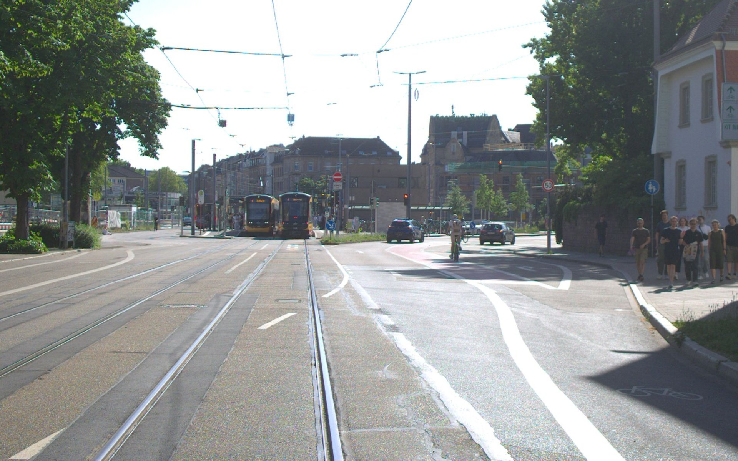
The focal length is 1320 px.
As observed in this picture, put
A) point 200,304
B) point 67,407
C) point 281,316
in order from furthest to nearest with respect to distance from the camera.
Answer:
point 200,304 → point 281,316 → point 67,407

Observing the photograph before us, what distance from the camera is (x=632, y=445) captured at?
9.00 metres

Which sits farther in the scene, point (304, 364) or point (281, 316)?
point (281, 316)

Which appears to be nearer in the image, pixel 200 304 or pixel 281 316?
pixel 281 316

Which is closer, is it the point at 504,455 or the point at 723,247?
the point at 504,455

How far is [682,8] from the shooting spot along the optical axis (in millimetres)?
68464

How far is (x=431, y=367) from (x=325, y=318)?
22.7 ft

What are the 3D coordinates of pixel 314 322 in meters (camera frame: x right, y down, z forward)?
(-0.75, 1.38, 19.02)

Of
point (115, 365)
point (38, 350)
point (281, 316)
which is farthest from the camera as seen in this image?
point (281, 316)

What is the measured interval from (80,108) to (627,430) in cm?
4759

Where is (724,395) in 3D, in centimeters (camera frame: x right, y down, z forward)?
(343, 161, 1261)

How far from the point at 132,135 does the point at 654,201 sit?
83.0 ft

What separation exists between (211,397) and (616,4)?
190ft

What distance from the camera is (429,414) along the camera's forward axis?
1012 centimetres

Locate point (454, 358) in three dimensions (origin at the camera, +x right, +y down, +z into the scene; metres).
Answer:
(0.99, 1.48, 14.75)

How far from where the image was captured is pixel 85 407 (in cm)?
1046

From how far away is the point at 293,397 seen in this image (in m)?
11.1

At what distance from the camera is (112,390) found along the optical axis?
11577 millimetres

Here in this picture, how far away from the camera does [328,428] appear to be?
378 inches

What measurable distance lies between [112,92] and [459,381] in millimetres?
41208

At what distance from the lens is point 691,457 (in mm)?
8781

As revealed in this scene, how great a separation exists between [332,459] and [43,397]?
3.62 meters

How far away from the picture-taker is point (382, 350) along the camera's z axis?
15.2 meters
